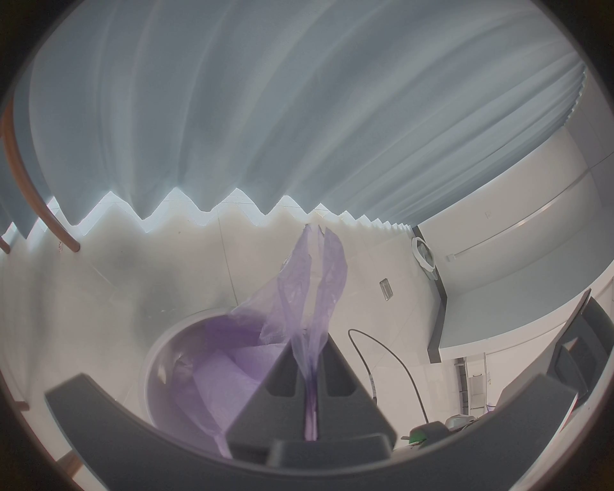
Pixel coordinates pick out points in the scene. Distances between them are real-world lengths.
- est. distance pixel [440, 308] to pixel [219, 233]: 2096mm
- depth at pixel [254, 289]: 453mm
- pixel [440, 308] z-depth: 1434mm
